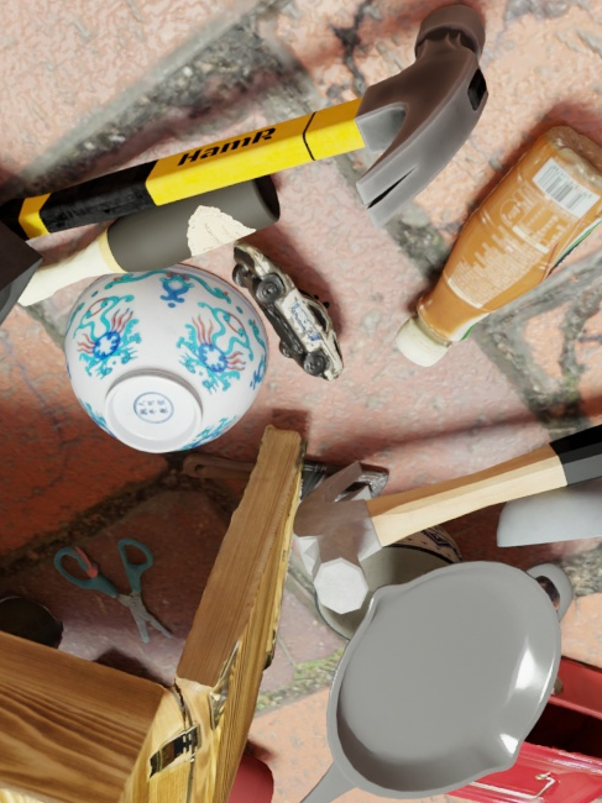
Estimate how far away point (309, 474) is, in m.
0.842
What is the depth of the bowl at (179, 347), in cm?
76.8
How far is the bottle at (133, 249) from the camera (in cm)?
72.1
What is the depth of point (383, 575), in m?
0.832
